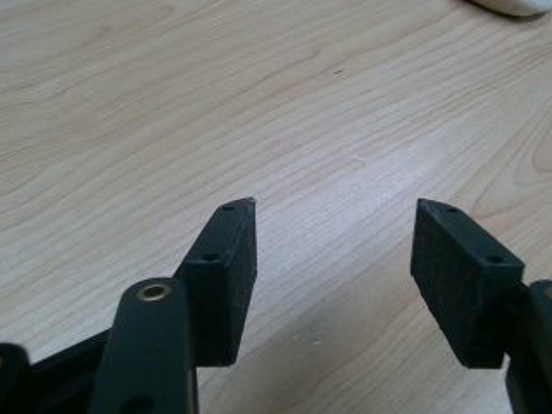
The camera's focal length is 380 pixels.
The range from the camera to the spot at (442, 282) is 3.3 in.
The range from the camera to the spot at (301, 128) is 7.3 in.
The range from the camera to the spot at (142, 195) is 6.5 in.
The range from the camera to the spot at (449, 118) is 7.3 in.
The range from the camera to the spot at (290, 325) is 5.2 in.
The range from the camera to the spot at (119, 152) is 7.0 in.
